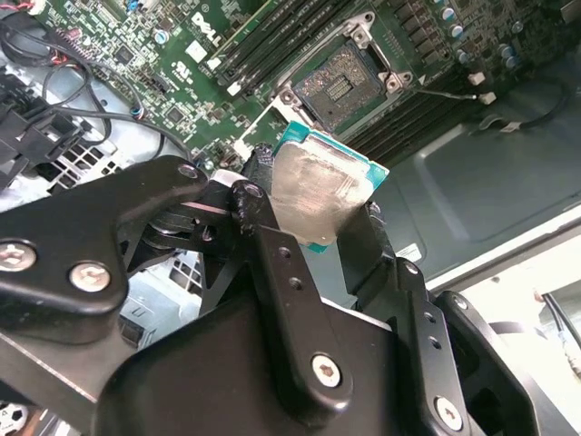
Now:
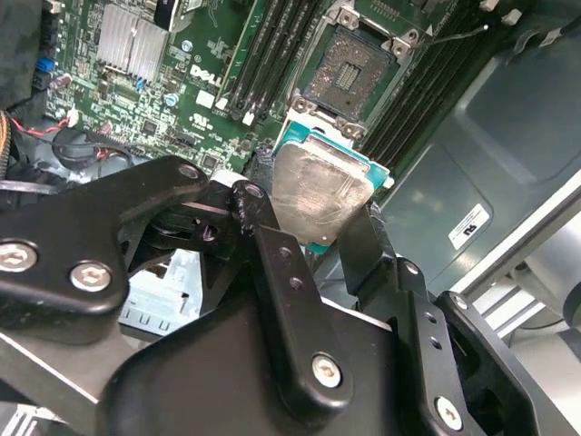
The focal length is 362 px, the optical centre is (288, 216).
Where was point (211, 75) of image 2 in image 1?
[212, 31]
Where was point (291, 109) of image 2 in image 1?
[278, 97]
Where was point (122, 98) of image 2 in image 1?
[105, 11]
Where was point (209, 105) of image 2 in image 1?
[197, 59]
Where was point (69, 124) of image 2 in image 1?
[30, 11]
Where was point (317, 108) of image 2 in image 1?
[301, 106]
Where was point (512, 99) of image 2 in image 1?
[466, 165]
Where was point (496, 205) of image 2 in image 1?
[429, 249]
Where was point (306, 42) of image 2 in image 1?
[315, 41]
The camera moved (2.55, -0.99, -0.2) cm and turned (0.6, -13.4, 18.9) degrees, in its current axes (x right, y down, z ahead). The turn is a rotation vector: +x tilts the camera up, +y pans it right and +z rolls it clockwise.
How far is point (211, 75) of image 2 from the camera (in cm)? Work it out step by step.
In image 1: (212, 31)
Lens distortion: small
Without the rotation = (212, 31) rotated by (-0.6, 13.4, -18.9) degrees = (244, 62)
Disparity in x = 244 - 211 = 33 px
Pixels from centre = 244 - 288 = -44 px
Depth = (focal length * move right - pixels from centre * move ahead) / disparity = (362 * 2.55 - (-44) * (-0.2)) / 33 = (923.1 - 8.8) / 33 = 914.3 / 33 = 27.7 cm
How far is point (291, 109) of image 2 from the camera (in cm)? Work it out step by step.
In image 1: (278, 97)
Lens distortion: small
Without the rotation = (278, 97) rotated by (-0.6, 13.4, -18.9) degrees = (324, 96)
Disparity in x = 324 - 291 = 33 px
Pixels from centre = 324 - 288 = 36 px
Depth = (focal length * move right - pixels from centre * move ahead) / disparity = (362 * 2.55 - 36 * (-0.2)) / 33 = (923.1 - (-7.2)) / 33 = 930.3 / 33 = 28.2 cm
